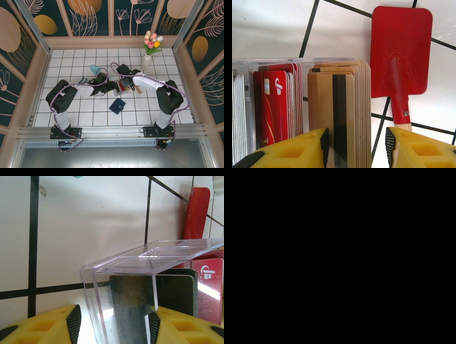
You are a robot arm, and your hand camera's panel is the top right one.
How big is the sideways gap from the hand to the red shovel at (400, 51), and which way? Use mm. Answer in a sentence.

For the fingers to line up with the red shovel at (400, 51), the hand should shift 45 millimeters to the right.

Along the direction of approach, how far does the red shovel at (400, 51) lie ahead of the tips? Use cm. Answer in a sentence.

Moving straight along its axis, the tool tip reaches the level of the red shovel at (400, 51) after 8.3 centimeters.

